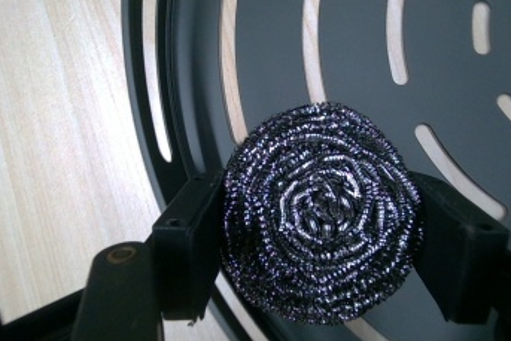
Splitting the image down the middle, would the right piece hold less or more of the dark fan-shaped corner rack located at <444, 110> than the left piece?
more

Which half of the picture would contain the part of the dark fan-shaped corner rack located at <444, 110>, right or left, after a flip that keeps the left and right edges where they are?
right

